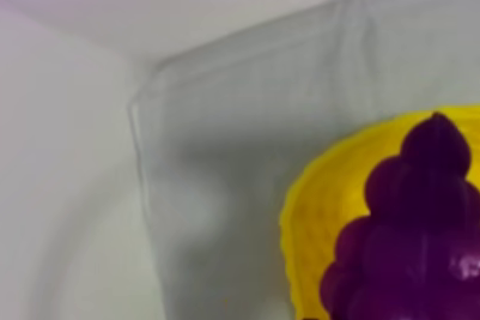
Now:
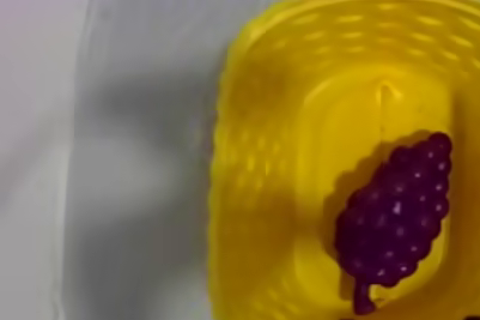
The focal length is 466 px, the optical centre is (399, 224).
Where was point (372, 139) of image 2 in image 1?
hidden
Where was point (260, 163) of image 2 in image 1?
hidden
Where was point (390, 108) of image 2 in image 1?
hidden
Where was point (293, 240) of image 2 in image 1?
out of view
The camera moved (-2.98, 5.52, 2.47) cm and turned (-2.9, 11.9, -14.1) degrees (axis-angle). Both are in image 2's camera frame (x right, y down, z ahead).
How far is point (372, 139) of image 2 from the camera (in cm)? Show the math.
In image 1: hidden, so can't triangulate
Depth ≈ 36.0 cm
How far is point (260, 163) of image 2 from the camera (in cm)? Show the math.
In image 1: hidden, so can't triangulate
Depth ≈ 30.5 cm
